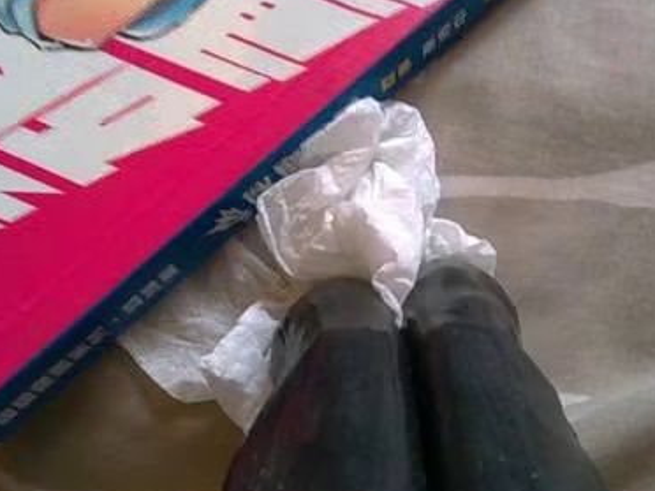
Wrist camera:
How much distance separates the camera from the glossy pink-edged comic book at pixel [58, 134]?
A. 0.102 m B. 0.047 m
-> A
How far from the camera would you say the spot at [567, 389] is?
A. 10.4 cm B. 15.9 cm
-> A
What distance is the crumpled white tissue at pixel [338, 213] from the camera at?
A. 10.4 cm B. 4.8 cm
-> A
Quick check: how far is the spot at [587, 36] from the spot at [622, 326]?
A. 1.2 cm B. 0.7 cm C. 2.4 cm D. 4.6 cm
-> D
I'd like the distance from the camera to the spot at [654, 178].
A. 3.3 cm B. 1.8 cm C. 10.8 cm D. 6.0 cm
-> C
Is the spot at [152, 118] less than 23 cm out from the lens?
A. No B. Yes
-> B
